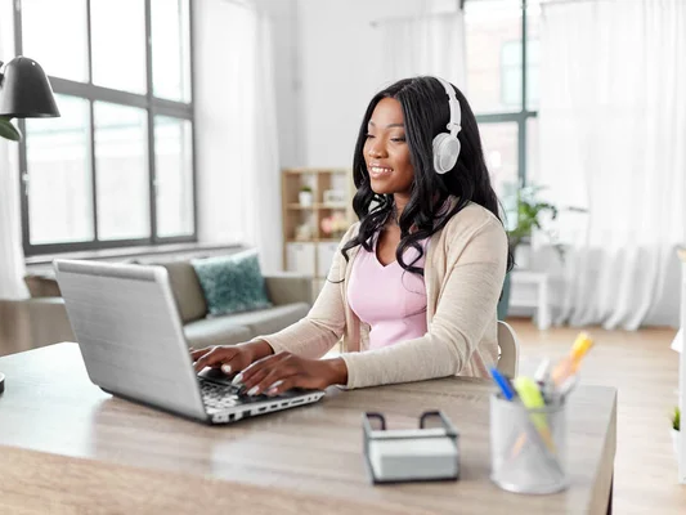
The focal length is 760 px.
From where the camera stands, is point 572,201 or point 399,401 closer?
point 399,401

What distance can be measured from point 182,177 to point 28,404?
5183 millimetres

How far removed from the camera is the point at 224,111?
20.4ft

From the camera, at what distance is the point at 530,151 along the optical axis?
644cm

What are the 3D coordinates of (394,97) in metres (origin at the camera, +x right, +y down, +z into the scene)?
(0.10, -0.32, 1.50)

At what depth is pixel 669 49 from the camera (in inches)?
226

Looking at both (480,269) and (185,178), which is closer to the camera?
(480,269)

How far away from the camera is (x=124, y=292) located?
3.31ft

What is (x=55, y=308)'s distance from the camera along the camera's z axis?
3.60 meters

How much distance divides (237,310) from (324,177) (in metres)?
2.52

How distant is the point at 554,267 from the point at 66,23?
13.6 ft

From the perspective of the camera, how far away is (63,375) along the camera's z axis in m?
1.36

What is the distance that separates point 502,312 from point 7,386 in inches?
185

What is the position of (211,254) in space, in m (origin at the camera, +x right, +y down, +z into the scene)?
(-0.99, -0.02, 5.74)

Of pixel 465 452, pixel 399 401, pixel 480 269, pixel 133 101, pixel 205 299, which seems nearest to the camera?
pixel 465 452

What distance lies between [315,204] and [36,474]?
5792 millimetres

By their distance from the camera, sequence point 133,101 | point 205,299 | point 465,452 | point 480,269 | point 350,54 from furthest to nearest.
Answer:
point 350,54 → point 133,101 → point 205,299 → point 480,269 → point 465,452

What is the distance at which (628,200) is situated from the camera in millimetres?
5912

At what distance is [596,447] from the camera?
914 millimetres

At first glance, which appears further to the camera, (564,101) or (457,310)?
(564,101)

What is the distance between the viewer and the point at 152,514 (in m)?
0.86

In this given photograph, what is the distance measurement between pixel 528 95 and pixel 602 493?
588cm

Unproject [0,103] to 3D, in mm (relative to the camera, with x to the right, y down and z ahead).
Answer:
(-589, -265, 1303)
